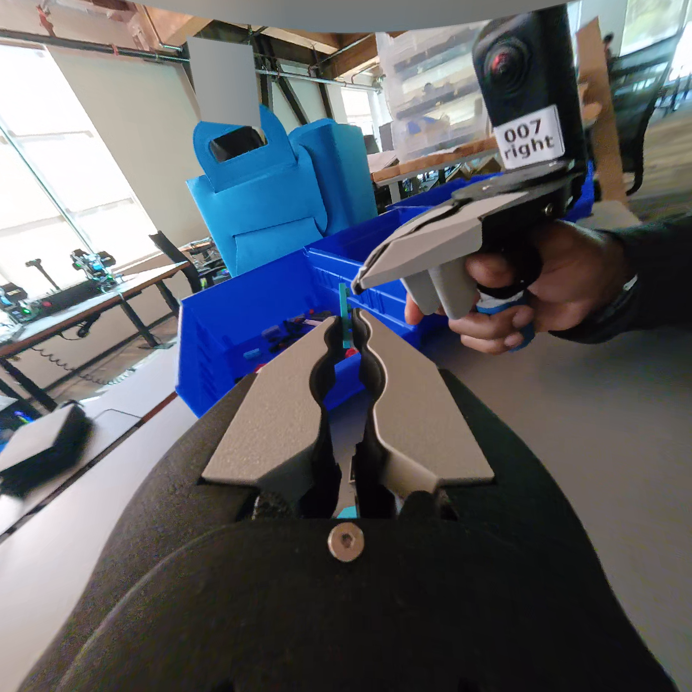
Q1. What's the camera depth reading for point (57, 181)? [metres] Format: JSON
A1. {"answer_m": 3.02}

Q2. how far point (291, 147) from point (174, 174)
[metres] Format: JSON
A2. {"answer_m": 4.62}

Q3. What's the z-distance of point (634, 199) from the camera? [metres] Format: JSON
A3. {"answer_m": 2.54}

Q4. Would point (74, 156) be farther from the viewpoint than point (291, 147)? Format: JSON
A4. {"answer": true}

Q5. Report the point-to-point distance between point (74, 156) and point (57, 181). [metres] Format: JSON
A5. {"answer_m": 0.37}

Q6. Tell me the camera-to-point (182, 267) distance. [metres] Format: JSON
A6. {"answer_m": 2.15}

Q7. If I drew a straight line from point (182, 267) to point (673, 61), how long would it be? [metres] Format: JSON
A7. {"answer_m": 2.93}

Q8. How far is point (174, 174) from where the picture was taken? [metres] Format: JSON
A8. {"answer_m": 3.98}

